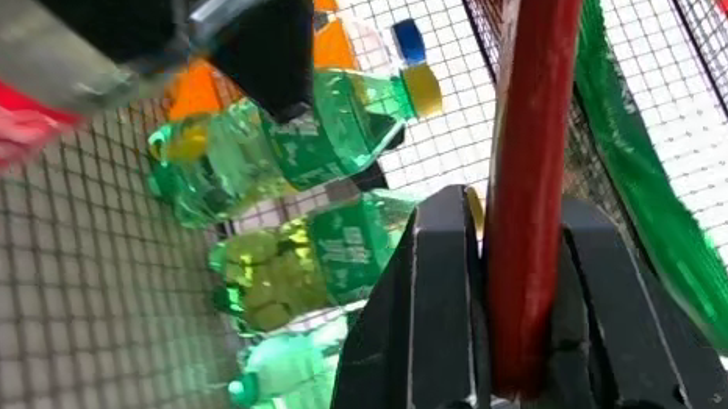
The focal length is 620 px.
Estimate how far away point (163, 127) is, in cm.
33.7
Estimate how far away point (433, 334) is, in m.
0.064
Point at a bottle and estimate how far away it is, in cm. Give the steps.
Position in the image: (325, 258)
Opposite edges: (307, 216), (337, 305)
Apparent span = sqrt((337 - 307)**2 + (305 - 216)**2) = 94 px
True span ~ 5.2 cm
Depth = focal length * true span / apparent span = 620 * 5.2 / 94 = 34.3 cm
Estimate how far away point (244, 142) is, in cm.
31.8
